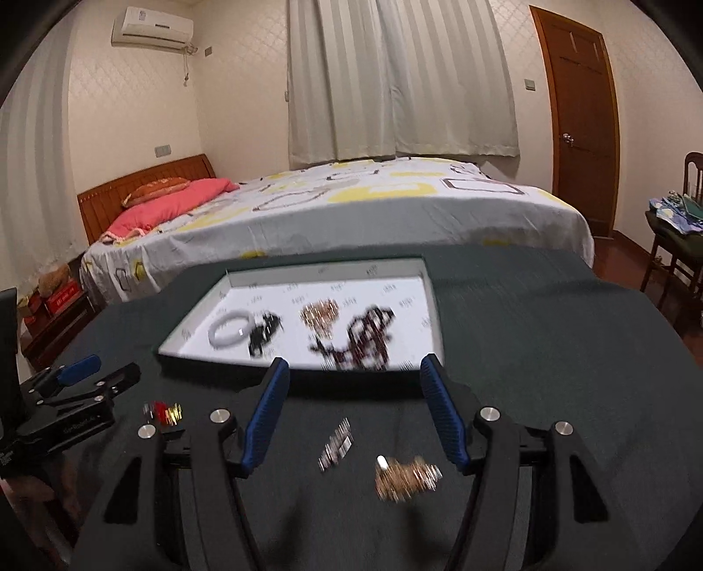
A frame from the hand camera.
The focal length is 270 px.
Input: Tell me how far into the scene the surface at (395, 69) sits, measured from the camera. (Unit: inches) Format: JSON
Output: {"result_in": 52.9}
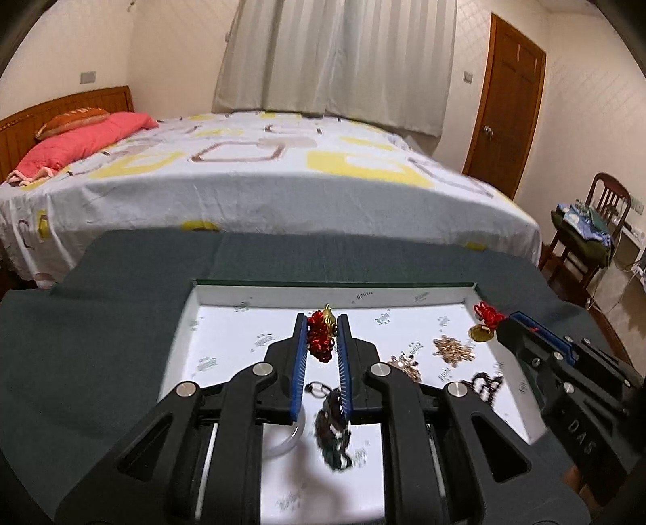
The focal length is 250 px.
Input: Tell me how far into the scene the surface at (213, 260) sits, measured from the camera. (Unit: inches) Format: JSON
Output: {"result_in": 13.0}
